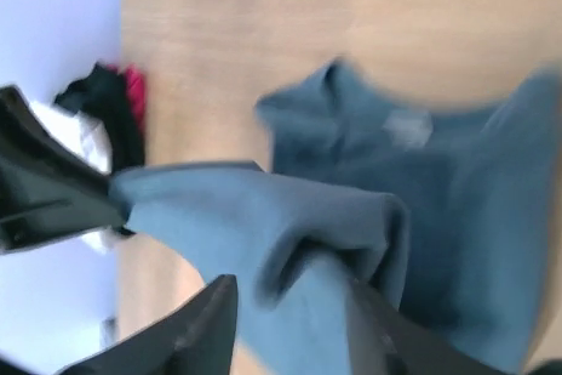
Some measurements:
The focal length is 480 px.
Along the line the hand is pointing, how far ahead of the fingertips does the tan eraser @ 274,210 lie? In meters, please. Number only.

tan eraser not found

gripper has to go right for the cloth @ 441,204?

yes

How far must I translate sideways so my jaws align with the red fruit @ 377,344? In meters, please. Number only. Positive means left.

no red fruit in view

